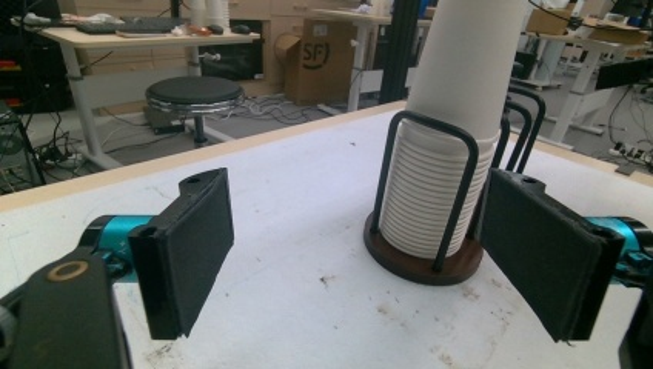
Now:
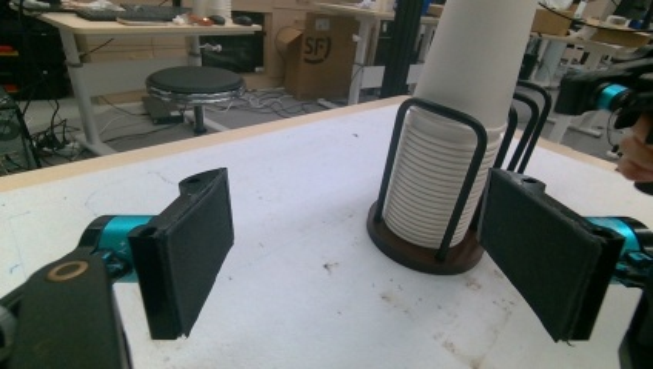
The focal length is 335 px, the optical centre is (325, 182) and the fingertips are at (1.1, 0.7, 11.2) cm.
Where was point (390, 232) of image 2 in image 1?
[386, 244]
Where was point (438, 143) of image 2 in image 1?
[430, 155]
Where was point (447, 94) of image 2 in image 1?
[437, 107]
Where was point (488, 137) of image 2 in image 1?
[480, 149]
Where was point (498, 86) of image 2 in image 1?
[487, 98]
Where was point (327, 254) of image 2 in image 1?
[323, 267]
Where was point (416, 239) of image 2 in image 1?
[412, 249]
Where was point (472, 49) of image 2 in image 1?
[460, 63]
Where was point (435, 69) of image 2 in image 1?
[425, 82]
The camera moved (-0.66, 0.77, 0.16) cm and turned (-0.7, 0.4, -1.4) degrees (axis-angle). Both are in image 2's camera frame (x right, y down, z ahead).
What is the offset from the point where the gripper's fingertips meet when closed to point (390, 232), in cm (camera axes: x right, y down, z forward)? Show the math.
Same point in image 1: (386, 244)
Lens distortion: small
Corrected for the turn = (386, 244) rotated by (0.7, -0.4, 1.4) degrees = (382, 241)
Shift in y = 241 - 232 = 9 px, too small to triangulate
Depth by eye ~ 29.0 cm
Right of the camera = (x - centre x) * depth / focal length = (390 - 325) * 29.0 / 335 = 5.6 cm
Down from the camera = (y - centre y) * depth / focal length = (232 - 182) * 29.0 / 335 = 4.3 cm
From the fingertips = (right, down, depth) - fingertips = (5.6, 4.3, 29.0) - (1.1, 0.7, 11.2) = (4.5, 3.6, 17.8) cm
Would closing now pinch that exact spot? no
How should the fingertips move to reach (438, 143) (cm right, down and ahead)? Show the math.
Same point in image 1: (430, 155)
Lens distortion: small
Corrected for the turn = (430, 155) rotated by (0.7, -0.4, 1.4) degrees = (428, 153)
Shift in x = 428 - 438 = -10 px
Pixels from centre = 428 - 325 = 103 px
Depth = (focal length * move right - pixels from centre * move ahead) / shift = (335 * (-0.66) - 103 * 0.16) / (-10) = (-221.1 - 16.48) / (-10) = -237.58 / (-10) = 23.8 cm
Right of the camera = (x - centre x) * depth / focal length = (438 - 325) * 23.8 / 335 = 8.0 cm
Down from the camera = (y - centre y) * depth / focal length = (143 - 182) * 23.8 / 335 = -2.8 cm
From the fingertips = (right, down, depth) - fingertips = (8.0, -2.8, 23.8) - (1.1, 0.7, 11.2) = (6.9, -3.5, 12.6) cm
Would closing now pinch that exact spot? no
